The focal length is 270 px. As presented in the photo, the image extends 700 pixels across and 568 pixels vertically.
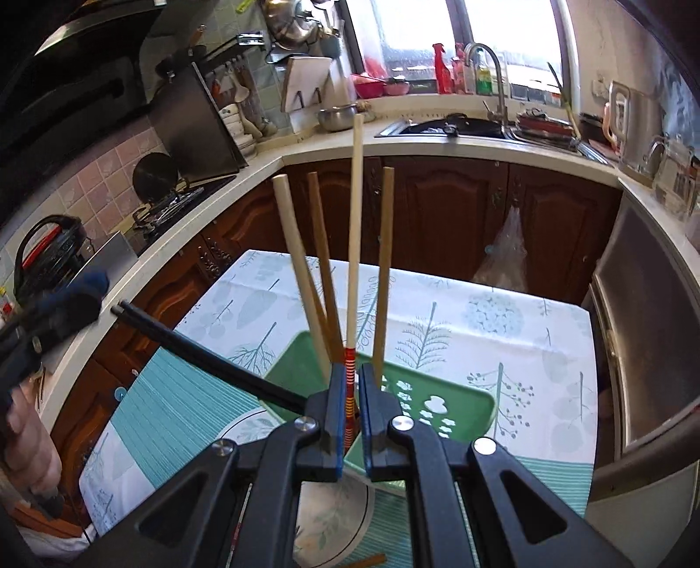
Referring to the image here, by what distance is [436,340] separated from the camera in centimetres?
31.9

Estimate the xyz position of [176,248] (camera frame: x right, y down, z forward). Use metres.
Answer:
(-0.416, -0.124, 0.531)

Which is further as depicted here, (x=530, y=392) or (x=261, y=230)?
(x=261, y=230)

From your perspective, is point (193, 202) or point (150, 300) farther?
point (193, 202)

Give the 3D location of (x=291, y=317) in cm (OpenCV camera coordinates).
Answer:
(-8.9, 2.5, 39.2)

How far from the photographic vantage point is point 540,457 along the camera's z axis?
0.614 ft

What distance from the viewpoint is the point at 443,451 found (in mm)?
63

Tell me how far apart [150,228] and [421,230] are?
0.85 meters

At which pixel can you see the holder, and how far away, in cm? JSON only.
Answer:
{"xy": [455, 406], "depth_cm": 13.7}

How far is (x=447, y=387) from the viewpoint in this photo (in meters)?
0.14

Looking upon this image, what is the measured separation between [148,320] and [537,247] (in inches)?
36.52

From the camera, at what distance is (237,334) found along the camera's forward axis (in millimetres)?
389

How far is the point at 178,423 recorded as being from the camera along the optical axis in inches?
11.42

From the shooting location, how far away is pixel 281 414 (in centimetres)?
14.6

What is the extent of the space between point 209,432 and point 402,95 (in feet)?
4.78

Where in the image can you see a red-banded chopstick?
(353, 262)

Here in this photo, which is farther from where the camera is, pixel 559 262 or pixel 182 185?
pixel 182 185

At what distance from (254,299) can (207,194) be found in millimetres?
468

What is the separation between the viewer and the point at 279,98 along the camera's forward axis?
0.83m
